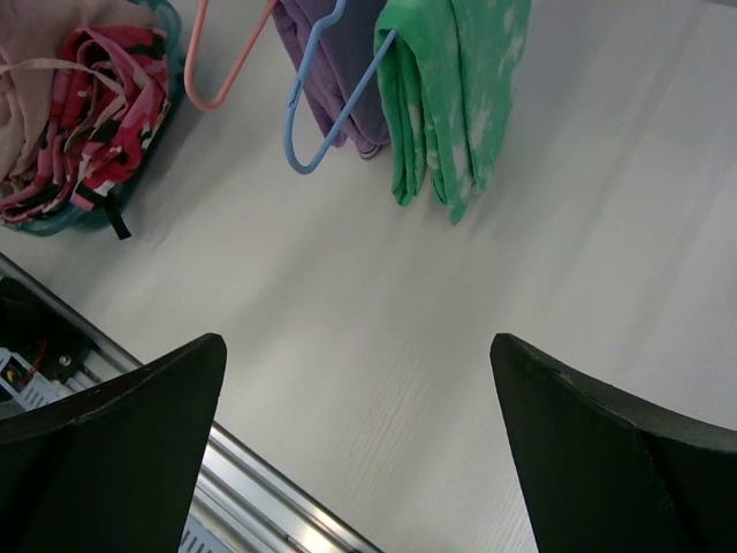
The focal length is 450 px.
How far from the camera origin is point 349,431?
18.83 inches

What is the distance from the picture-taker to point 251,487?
1.593 feet

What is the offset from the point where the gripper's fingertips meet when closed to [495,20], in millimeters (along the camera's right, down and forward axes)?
(95, -208, 173)

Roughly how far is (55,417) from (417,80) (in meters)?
0.27

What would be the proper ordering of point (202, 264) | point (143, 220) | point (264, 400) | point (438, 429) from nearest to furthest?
point (438, 429) → point (264, 400) → point (202, 264) → point (143, 220)

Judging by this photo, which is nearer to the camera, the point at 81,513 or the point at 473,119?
the point at 81,513

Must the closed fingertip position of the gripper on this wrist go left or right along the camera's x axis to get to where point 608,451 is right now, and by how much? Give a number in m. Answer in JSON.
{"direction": "right", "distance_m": 0.047}

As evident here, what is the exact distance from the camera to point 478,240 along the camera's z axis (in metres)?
0.50

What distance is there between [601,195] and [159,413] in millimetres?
500

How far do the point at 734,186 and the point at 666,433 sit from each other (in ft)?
1.69

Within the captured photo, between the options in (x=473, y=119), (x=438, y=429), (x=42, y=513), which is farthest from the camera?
(x=438, y=429)

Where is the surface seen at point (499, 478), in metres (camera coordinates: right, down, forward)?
(0.126, 0.191, 0.433)

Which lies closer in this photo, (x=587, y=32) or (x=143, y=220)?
(x=587, y=32)

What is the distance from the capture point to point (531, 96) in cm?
53.4

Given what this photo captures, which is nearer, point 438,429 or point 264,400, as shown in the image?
point 438,429

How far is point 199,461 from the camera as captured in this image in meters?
0.13

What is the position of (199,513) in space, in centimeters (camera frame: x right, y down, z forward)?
(-18.5, 25.6, 49.1)

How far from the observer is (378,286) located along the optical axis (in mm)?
515

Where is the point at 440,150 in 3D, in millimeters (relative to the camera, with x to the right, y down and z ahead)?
(55, -99, 343)

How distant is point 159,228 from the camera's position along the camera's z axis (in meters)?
0.61

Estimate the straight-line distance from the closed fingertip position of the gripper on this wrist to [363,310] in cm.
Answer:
36.2

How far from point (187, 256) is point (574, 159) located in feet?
1.60

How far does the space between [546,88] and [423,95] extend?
0.32 meters

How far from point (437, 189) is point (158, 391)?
13.63 inches

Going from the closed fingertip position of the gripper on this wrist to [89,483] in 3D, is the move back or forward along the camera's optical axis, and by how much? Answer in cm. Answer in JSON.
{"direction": "back", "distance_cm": 7.3}

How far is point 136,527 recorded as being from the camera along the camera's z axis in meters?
0.09

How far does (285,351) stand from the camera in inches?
20.47
